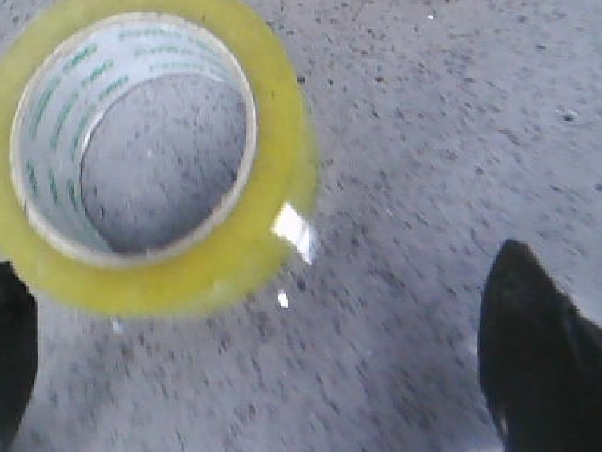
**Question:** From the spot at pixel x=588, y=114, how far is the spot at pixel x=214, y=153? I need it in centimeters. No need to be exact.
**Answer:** 13 centimeters

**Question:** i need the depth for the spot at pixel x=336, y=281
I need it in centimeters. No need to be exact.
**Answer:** 26 centimeters

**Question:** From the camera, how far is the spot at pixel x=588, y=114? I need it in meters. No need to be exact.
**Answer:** 0.25 meters

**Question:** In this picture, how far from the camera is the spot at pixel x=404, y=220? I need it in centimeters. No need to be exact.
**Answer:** 26 centimeters

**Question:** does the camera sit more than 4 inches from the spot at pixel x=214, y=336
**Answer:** yes

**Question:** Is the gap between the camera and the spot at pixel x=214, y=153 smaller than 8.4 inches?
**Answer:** no

